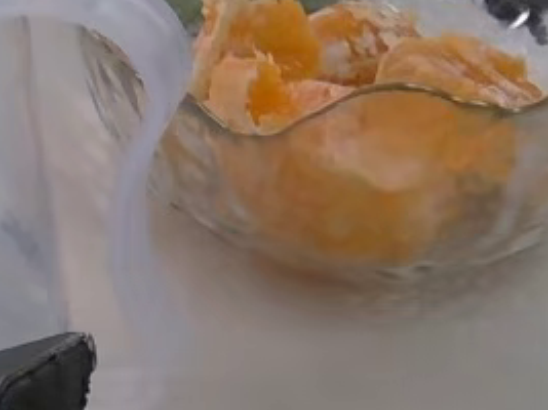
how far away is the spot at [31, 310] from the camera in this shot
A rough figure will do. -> The depth is 0.17 metres.
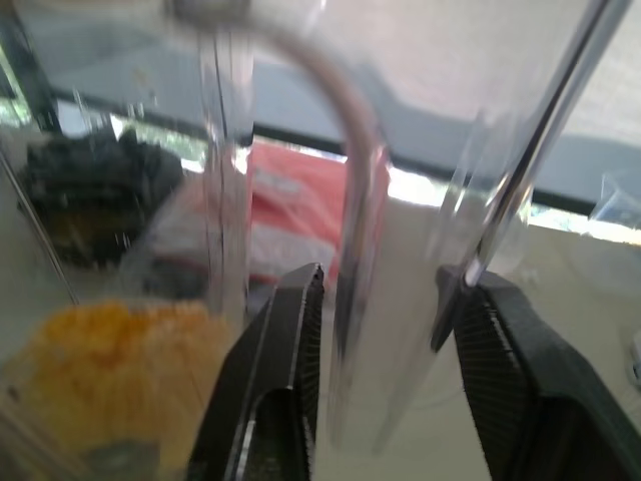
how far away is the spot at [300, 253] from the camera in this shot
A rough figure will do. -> The depth is 0.31 metres.
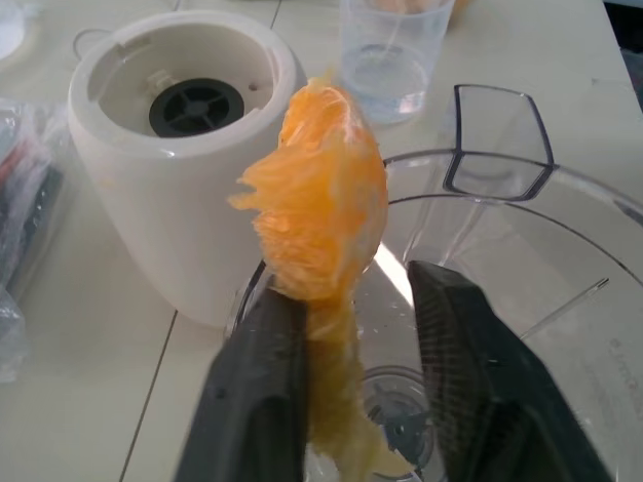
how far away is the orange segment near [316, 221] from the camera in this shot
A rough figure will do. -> The depth is 0.07 metres.
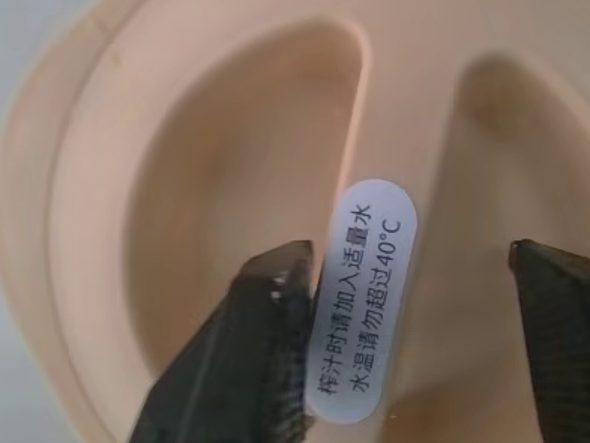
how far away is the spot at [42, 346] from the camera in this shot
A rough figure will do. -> The depth is 0.11 metres.
